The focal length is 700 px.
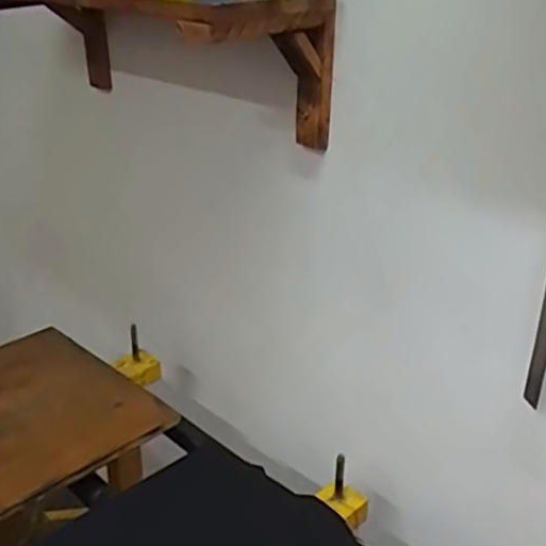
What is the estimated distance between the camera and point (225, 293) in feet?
4.810

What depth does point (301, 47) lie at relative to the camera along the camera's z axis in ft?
3.001

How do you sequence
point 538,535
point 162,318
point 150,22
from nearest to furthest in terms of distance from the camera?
point 150,22
point 538,535
point 162,318

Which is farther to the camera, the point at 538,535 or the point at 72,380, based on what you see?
the point at 72,380

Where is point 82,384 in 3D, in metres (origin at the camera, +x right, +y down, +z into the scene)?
(-0.338, 0.198, 1.239)

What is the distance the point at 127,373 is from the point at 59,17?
27.30 inches

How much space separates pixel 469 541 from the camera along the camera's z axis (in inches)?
42.38

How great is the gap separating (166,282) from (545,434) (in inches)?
31.37

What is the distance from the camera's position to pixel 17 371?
1257mm

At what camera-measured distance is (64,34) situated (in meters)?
1.382

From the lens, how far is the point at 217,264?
1446 millimetres

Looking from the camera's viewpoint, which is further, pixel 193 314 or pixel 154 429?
pixel 193 314

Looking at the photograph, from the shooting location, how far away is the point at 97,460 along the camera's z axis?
1.041 metres

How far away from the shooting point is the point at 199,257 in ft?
4.791

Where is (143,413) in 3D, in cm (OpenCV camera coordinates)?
(-20.9, 22.6, 112.5)

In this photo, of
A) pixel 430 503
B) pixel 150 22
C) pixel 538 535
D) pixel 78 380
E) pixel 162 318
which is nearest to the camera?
pixel 150 22

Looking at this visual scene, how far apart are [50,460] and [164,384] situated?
45.9 cm

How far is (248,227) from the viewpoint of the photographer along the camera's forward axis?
143.9cm

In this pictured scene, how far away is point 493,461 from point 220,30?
72.4cm

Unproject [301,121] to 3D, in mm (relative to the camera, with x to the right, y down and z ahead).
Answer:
(41, -213, 986)

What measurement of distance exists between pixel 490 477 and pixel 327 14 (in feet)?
2.321

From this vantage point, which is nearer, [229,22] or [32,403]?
[229,22]

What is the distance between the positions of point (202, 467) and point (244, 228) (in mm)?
600
